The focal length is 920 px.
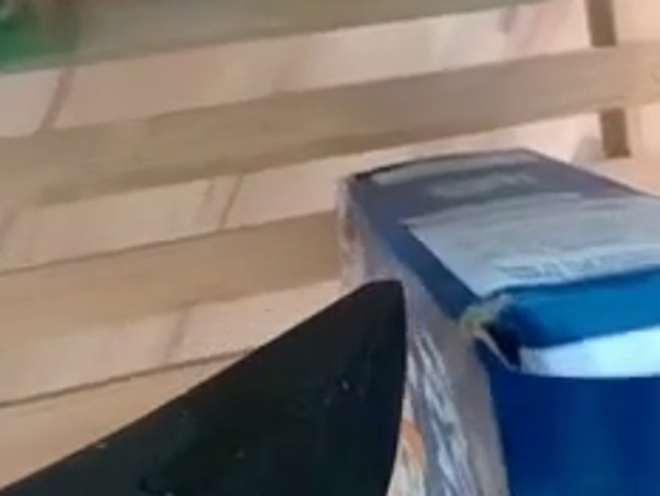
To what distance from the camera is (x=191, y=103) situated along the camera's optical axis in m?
0.201

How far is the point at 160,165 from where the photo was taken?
203 millimetres

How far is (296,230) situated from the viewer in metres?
0.209

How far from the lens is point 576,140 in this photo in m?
0.212

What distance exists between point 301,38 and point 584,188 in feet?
0.291

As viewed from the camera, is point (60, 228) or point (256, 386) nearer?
point (256, 386)

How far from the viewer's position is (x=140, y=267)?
20.7cm

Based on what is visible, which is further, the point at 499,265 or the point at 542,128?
the point at 542,128

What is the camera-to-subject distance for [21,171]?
200mm

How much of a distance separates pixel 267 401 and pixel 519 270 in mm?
35

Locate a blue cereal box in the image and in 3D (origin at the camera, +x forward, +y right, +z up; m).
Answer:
(610, 401), at (0.086, 0.027, -0.015)

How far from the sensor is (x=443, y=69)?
0.205m

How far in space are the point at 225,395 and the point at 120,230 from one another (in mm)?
132

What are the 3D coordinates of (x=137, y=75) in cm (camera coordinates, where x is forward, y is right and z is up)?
(19.8, -3.8, 3.6)

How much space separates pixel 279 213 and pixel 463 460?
4.29 inches

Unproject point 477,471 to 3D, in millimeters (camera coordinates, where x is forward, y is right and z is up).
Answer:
(101, 16, -24)

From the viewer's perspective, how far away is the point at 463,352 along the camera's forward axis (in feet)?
0.315

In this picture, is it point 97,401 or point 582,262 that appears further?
point 97,401
